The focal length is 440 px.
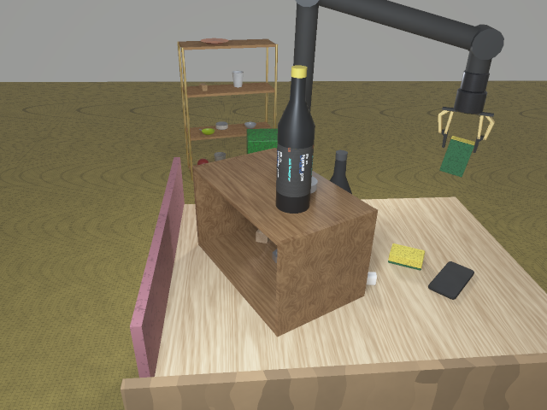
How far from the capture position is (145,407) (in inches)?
28.28

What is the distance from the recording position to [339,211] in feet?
3.167

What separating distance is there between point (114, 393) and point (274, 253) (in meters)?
0.865

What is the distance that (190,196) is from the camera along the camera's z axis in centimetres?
284.8

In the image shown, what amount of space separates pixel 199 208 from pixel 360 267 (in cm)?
46.4

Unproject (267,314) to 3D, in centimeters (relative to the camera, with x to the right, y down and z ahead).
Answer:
(-1.3, 25.3, 101.7)

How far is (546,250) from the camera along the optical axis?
7.844 feet

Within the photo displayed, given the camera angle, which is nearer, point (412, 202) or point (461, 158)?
point (461, 158)

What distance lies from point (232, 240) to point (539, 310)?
0.806 meters

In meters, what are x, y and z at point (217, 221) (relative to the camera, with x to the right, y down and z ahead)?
(-0.160, 0.048, 1.264)

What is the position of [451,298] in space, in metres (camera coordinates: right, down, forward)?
(0.439, 0.231, 1.087)

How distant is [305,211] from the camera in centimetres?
96.2

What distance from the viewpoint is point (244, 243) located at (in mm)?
1269

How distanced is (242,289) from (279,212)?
0.828 ft

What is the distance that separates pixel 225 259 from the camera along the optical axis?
1.199 m

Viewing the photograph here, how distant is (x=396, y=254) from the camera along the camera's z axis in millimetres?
1197

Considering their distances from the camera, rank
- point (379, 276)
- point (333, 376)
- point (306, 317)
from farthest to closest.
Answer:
point (379, 276), point (306, 317), point (333, 376)

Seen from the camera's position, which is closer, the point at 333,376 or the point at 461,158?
the point at 333,376

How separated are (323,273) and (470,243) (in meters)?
0.589

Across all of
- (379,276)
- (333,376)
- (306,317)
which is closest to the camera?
(333,376)

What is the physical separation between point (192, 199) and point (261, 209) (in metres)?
1.908

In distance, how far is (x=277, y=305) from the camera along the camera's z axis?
930 mm
